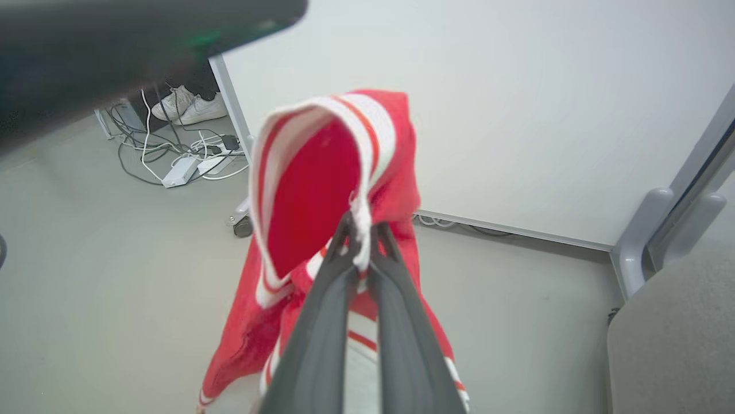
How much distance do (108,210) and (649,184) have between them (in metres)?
1.551

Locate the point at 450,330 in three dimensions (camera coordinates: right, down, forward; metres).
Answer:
(0.170, 0.251, 0.560)

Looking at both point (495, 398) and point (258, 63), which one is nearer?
point (495, 398)

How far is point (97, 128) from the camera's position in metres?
1.732

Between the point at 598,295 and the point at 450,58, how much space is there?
0.581m

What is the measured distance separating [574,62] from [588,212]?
30.3 centimetres

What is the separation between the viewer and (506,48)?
444mm

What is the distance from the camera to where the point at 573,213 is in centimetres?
57.4

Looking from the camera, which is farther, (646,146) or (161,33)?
(646,146)

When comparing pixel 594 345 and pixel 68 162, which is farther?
pixel 68 162

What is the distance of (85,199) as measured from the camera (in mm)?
1080

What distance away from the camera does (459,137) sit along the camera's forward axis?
0.570 meters

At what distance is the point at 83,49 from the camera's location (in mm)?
65

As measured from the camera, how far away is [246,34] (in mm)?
77

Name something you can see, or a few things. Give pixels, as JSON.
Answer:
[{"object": "clothing", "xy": [310, 189]}]

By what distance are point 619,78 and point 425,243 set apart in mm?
503

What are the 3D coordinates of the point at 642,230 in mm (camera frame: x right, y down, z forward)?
(546, 49, 530)

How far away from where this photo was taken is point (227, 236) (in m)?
0.837
